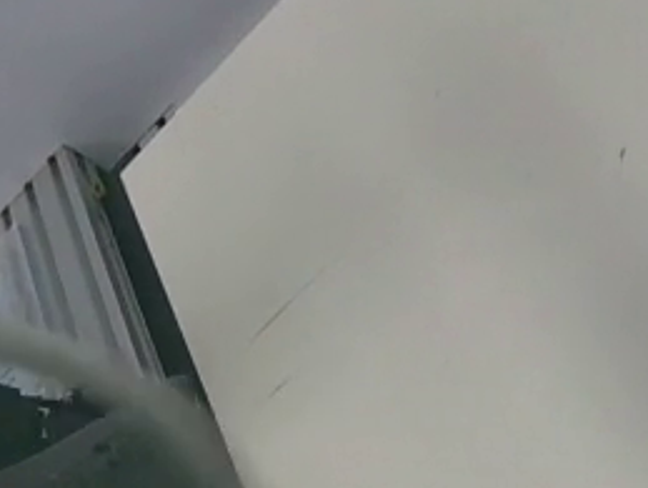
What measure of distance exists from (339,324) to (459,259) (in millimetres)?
81

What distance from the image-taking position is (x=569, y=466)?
0.414 m

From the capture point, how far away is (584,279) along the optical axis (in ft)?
1.452

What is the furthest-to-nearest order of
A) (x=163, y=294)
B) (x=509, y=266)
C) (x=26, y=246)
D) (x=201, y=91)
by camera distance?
(x=26, y=246) → (x=201, y=91) → (x=163, y=294) → (x=509, y=266)

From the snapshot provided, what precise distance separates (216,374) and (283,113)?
0.170m

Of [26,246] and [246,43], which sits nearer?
[246,43]

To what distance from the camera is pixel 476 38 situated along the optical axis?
54.5cm

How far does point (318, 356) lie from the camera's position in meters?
0.538

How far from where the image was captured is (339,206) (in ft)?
1.869

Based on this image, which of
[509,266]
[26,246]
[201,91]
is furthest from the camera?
[26,246]

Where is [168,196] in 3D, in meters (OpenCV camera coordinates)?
(-0.102, -0.031, 0.683)

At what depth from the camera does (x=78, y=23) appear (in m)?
0.727

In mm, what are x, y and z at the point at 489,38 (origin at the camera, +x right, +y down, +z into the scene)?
(92, -114, 539)

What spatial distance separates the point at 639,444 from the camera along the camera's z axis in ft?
1.297

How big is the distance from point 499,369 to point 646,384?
77 millimetres

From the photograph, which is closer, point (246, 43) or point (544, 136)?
point (544, 136)

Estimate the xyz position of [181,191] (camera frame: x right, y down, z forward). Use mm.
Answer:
(-92, -34, 675)

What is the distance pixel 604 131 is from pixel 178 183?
31.6 centimetres

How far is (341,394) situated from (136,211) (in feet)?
0.817

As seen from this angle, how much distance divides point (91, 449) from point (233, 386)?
46.0 cm

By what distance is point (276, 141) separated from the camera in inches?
24.72

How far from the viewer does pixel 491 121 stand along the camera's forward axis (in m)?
0.516
